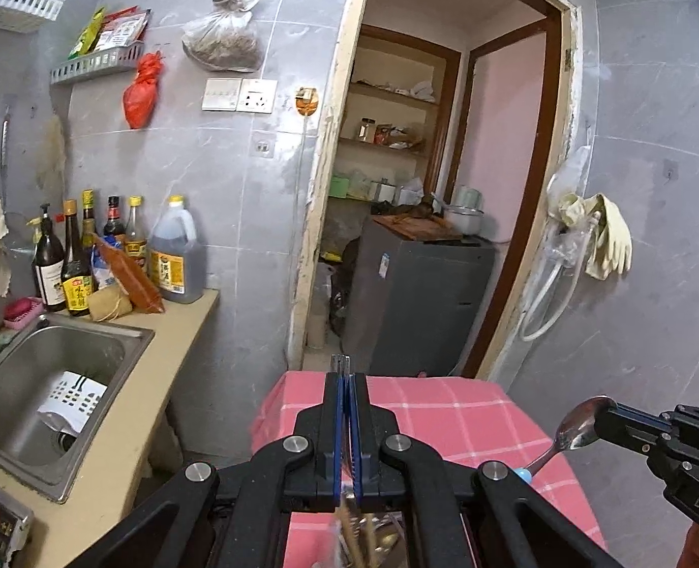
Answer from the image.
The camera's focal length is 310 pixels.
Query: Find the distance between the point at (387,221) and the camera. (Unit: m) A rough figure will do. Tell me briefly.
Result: Roughly 1.38 metres from the viewpoint.
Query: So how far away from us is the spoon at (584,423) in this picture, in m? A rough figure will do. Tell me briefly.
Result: About 0.13 metres from the camera.
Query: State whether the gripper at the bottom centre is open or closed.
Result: Its fingers are brought together, so it is closed or nearly closed.
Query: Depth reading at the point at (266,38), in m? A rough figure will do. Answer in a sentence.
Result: The depth is 0.55 metres.
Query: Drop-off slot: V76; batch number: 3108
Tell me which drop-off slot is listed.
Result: The drop-off slot is V76.
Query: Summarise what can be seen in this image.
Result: A tiled kitchen with a sink and bottles on a counter at left, a doorway leading to a cluttered storage area, a pink checked cloth in front, and black robot grippers in the foreground, one holding a spoon.
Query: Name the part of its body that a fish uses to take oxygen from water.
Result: Its gills
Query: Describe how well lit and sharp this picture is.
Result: The room is evenly lit and most of the scene is reasonably clear.
